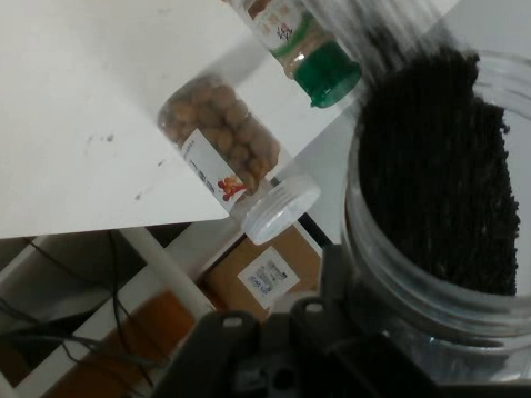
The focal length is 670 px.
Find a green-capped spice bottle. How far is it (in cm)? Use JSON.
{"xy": [284, 21], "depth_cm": 39.1}
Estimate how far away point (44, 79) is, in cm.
36.8
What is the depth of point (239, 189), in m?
0.477
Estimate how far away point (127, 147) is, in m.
0.504
